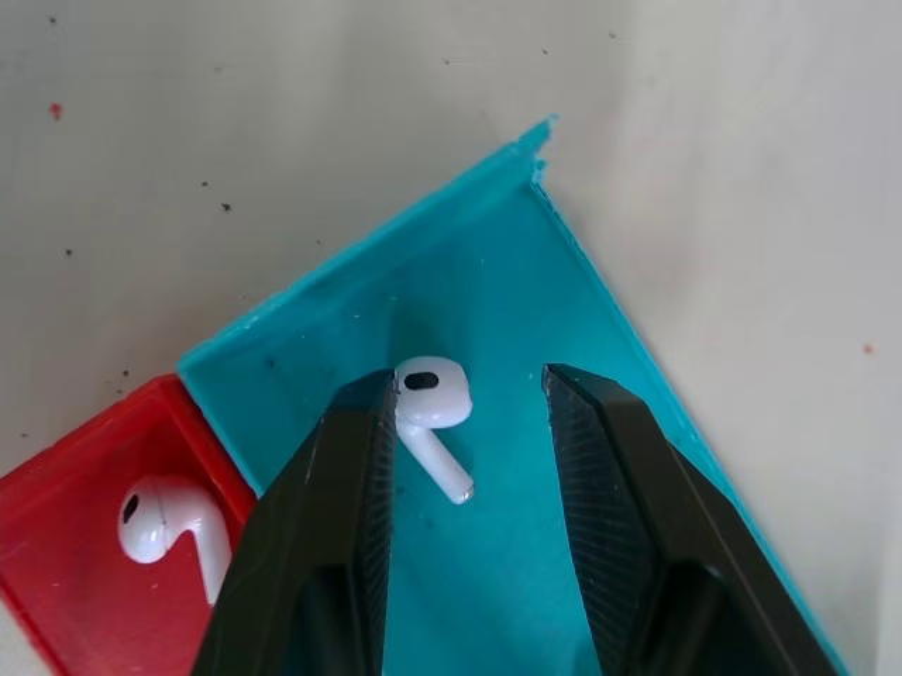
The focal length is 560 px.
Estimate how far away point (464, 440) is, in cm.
12.3
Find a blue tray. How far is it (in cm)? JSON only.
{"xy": [477, 278], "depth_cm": 12.5}
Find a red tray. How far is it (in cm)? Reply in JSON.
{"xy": [99, 611], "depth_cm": 11.3}
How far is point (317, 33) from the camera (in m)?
0.13
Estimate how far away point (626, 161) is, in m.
0.13
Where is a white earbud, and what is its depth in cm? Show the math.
Location: (433, 387)
Opposite edges: (432, 356), (436, 481)
Apparent size = √((436 - 432)² + (481 - 356)²) = 125 px
Actual size ≈ 2.6 cm
Depth = focal length × actual size / apparent size = 560 × 2.6 / 125 = 11.6 cm
